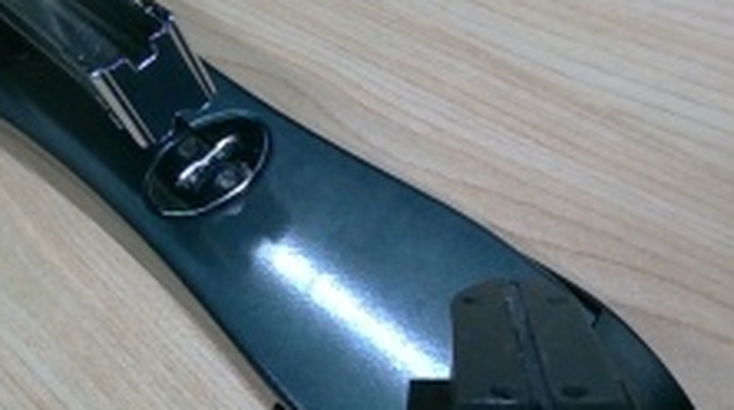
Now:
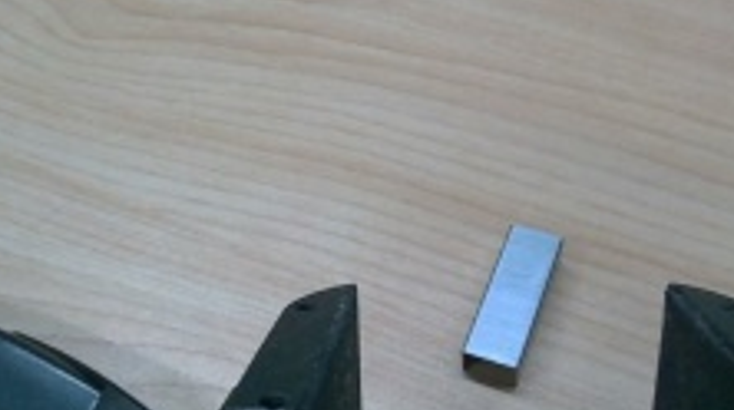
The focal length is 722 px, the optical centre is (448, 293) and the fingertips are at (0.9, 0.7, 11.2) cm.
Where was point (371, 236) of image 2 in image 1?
out of view
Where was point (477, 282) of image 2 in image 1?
out of view
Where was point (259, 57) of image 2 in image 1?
out of view
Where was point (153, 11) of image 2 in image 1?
out of view
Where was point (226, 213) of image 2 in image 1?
[699, 128]
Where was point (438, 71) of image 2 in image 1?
out of view
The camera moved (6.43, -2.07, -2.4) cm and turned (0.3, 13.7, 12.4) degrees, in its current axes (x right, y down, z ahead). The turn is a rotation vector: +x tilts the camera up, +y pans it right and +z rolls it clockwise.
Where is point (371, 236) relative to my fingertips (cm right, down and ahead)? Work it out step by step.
Match in image 1: out of view, so can't triangulate
Estimated depth: about 18.0 cm
Right of the camera = (x - centre x) * depth / focal length = (371 - 448) * 18.0 / 722 = -1.9 cm
Down from the camera = (y - centre y) * depth / focal length = (236 - 293) * 18.0 / 722 = -1.4 cm
From the fingertips = (right, down, depth) - fingertips = (-1.9, -1.4, 18.0) - (0.9, 0.7, 11.2) = (-2.8, -2.1, 6.8) cm
Would the fingertips close on that exact spot? no
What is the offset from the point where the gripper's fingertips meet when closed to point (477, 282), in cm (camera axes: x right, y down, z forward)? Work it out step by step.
Match in image 1: out of view, so can't triangulate
Estimated depth: about 17.2 cm
Right of the camera = (x - centre x) * depth / focal length = (477 - 448) * 17.2 / 722 = 0.7 cm
Down from the camera = (y - centre y) * depth / focal length = (282 - 293) * 17.2 / 722 = -0.3 cm
From the fingertips = (right, down, depth) - fingertips = (0.7, -0.3, 17.2) - (0.9, 0.7, 11.2) = (-0.2, -1.0, 6.0) cm
Would the fingertips close on that exact spot? no
